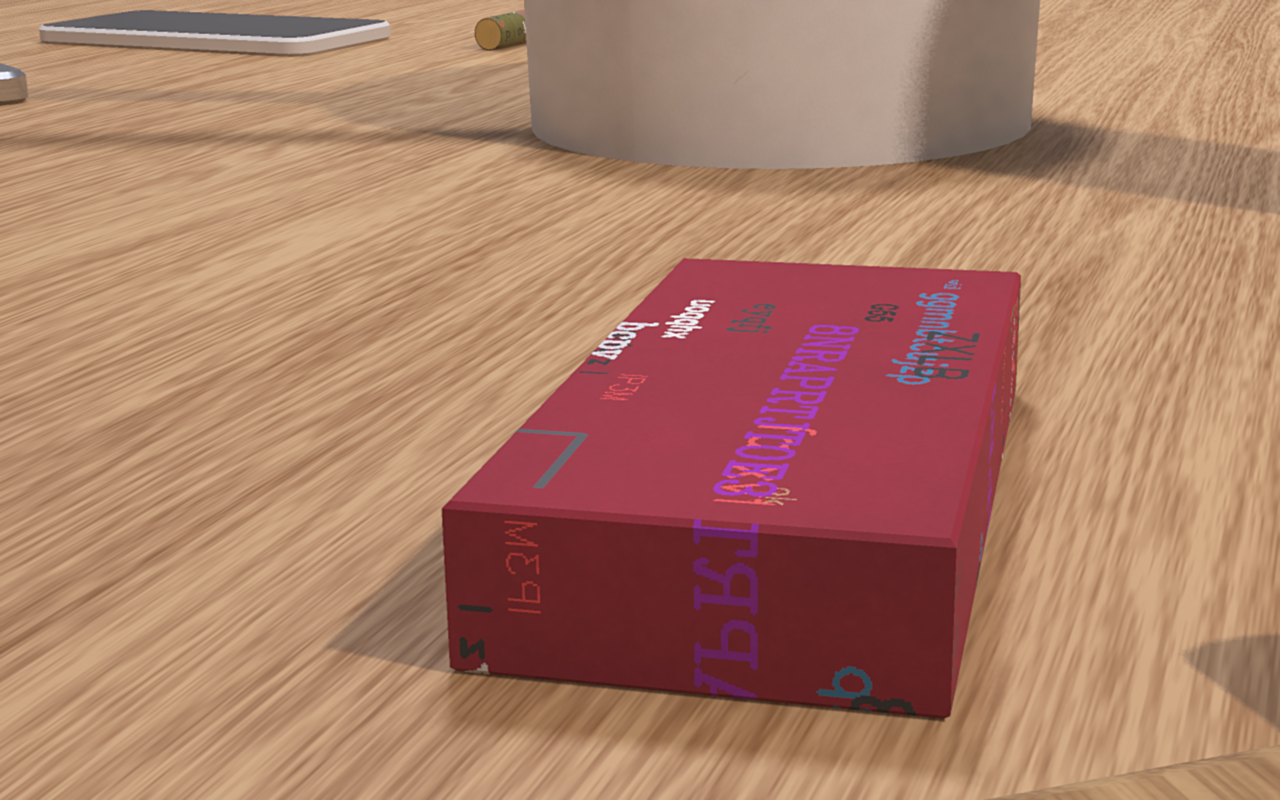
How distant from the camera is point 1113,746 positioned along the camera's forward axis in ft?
0.700

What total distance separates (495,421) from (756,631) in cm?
11.6

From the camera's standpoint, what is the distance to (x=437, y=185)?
53.3 cm

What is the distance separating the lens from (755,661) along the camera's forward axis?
0.732 feet

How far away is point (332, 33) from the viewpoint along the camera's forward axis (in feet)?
2.705

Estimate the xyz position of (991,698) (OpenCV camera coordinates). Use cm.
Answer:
(4.2, 3.6, 22.5)

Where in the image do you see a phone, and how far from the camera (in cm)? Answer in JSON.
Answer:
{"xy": [217, 32], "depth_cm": 83.1}

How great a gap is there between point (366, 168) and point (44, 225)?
10.4 centimetres

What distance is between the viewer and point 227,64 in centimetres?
79.0

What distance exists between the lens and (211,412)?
1.105 ft

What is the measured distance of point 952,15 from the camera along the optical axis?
54.6 cm

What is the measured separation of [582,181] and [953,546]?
0.335 metres

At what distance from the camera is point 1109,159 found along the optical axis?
552 mm

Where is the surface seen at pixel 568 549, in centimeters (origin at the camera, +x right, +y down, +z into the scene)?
(-0.9, 1.8, 22.5)

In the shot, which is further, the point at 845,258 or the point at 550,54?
the point at 550,54

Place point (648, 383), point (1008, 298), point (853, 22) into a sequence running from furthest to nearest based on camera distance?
1. point (853, 22)
2. point (1008, 298)
3. point (648, 383)

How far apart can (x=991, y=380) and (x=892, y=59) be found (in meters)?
0.287

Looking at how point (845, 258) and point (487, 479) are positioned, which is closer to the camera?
point (487, 479)
